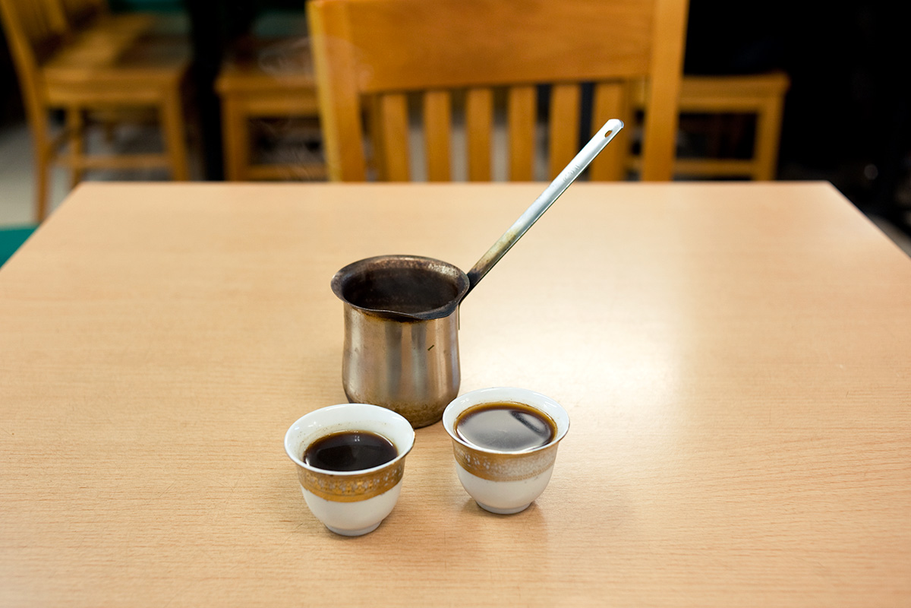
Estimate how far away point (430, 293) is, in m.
0.574
